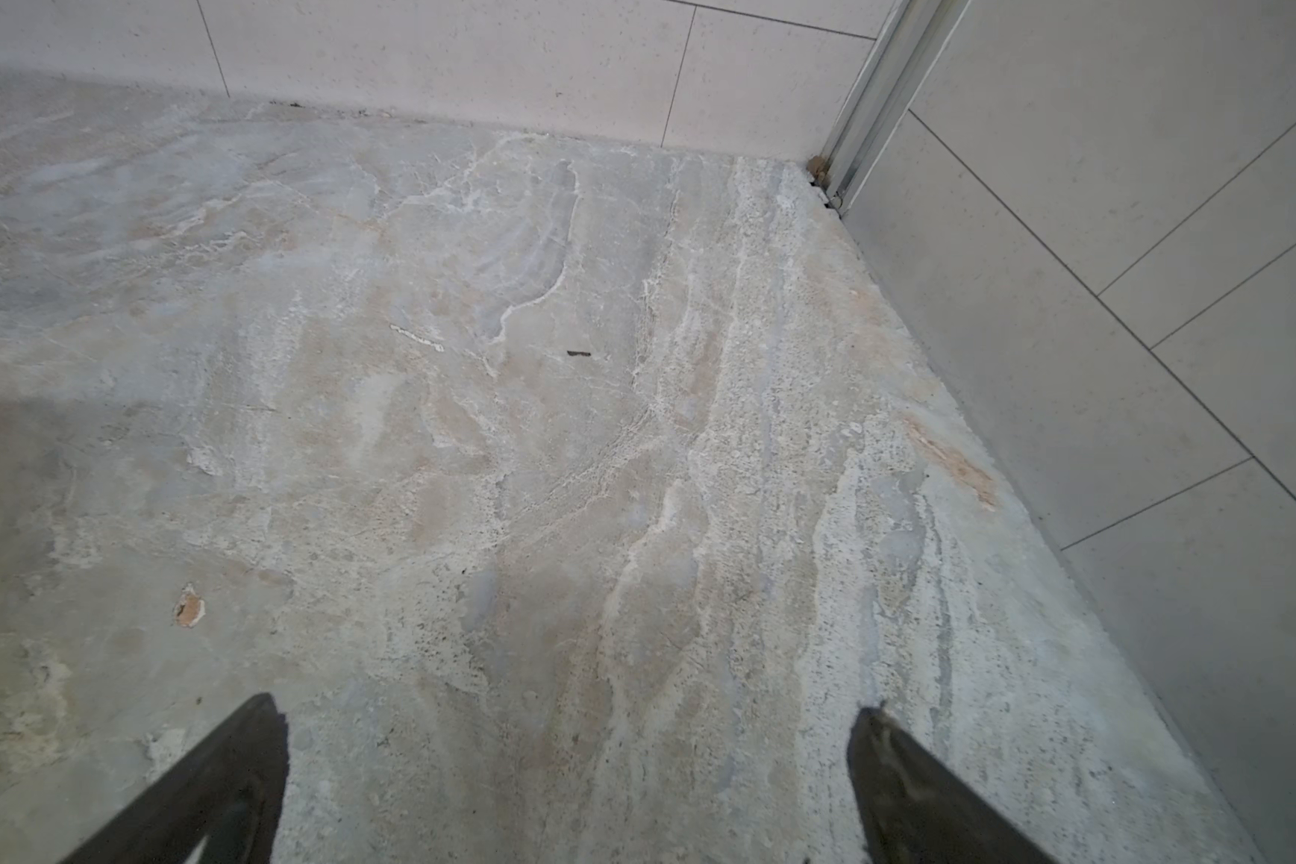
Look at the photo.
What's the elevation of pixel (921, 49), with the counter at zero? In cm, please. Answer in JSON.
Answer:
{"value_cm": 8.0}
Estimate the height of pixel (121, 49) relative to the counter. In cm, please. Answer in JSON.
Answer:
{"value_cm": 1.6}
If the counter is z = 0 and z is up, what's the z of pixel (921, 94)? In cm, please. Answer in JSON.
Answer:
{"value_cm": 6.1}
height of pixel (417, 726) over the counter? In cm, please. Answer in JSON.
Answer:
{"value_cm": 0.0}
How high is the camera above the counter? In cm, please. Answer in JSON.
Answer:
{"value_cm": 17.0}
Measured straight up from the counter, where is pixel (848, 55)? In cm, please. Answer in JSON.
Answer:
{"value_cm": 6.5}
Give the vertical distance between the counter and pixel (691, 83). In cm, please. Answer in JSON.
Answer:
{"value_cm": 3.7}
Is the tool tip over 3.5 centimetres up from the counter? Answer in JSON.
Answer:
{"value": true}
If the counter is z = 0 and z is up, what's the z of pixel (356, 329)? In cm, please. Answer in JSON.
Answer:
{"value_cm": 0.0}
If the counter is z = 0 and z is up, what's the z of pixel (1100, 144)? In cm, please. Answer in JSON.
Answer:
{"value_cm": 9.1}
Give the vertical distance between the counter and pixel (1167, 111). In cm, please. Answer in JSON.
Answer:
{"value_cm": 11.2}
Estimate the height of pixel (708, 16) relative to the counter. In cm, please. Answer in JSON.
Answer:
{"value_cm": 7.3}
